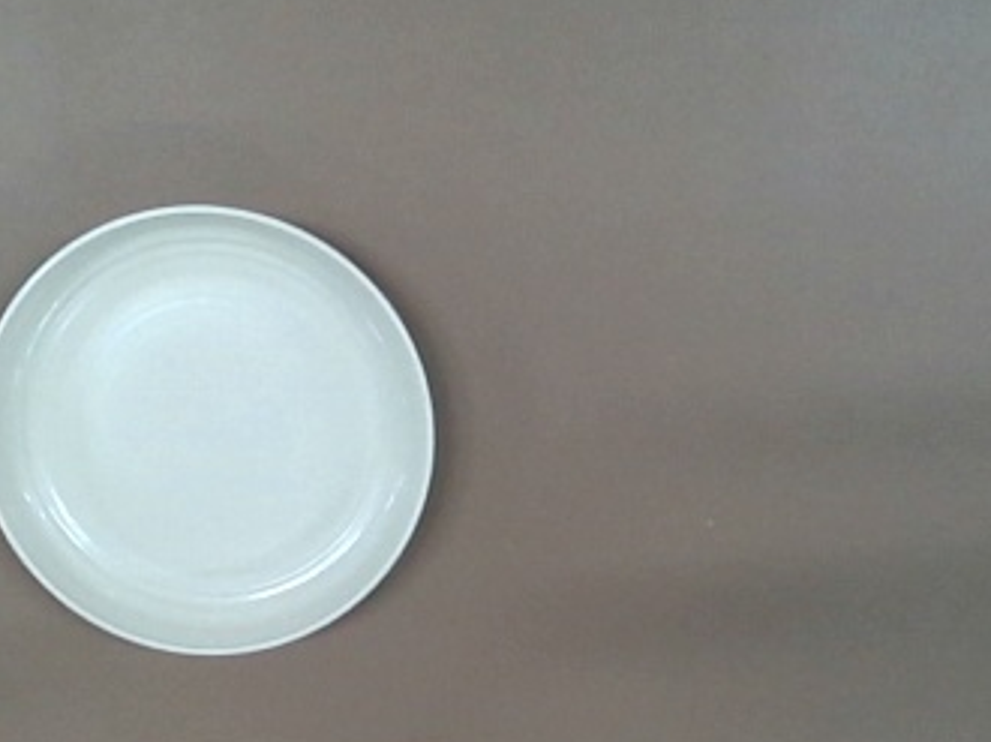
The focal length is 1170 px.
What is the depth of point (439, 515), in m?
0.53
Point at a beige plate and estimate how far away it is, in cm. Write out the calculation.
Location: (205, 428)
Opposite edges: (204, 205), (204, 653)
Apparent size = 653 - 205 = 448 px
True size ≈ 20.0 cm
Depth = focal length · true size / apparent size = 1170 · 20.0 / 448 = 52.2 cm
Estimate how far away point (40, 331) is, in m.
0.50
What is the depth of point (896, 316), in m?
0.51
